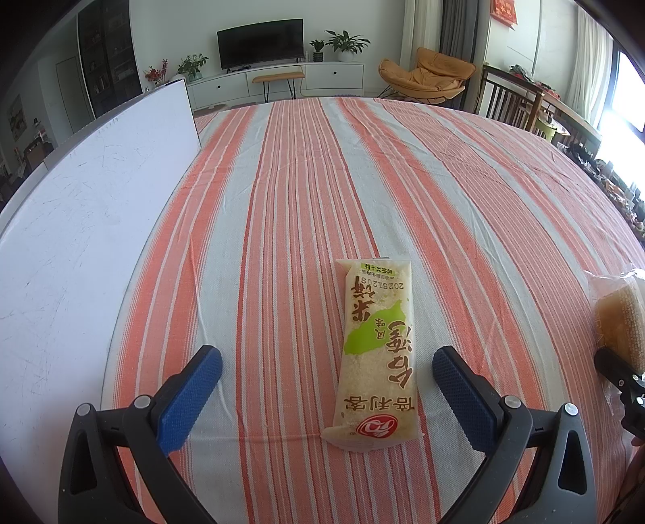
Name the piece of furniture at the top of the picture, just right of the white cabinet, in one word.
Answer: Chair
From the camera, how far is the spot at (x=306, y=352)?
Answer: ~11.4cm
Which is nearest the camera out of the spot at (x=437, y=436) and the spot at (x=340, y=71)?
Answer: the spot at (x=437, y=436)
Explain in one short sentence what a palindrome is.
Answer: A palindrome is a word or phrase that reads the same forwards and backwards.
Can you tell if the spot at (x=273, y=325) is closer to the camera than the rice cracker packet at pixel (x=377, y=354)? Write 1 for yes and 0 for no.
Answer: 0
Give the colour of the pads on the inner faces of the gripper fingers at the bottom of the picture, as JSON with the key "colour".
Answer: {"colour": "blue"}
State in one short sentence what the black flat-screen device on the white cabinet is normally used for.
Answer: It is normally used for watching programmes and films.
Is it the spot at (x=292, y=184) or the spot at (x=209, y=455) that's farther from the camera?
Answer: the spot at (x=292, y=184)
